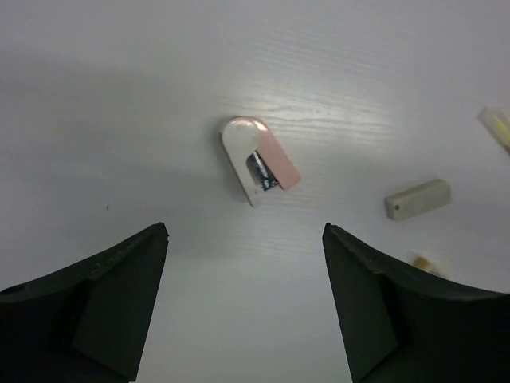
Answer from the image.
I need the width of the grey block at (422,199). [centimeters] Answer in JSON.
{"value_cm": 2.4}
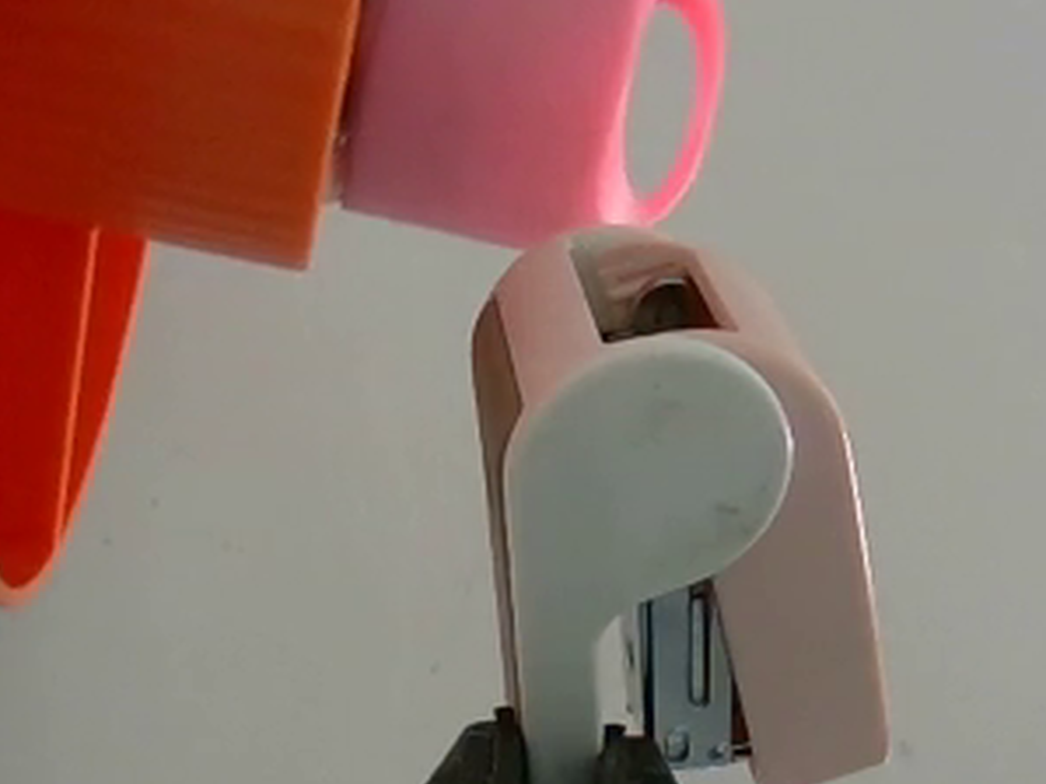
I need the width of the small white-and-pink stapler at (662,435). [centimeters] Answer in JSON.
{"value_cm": 3.5}
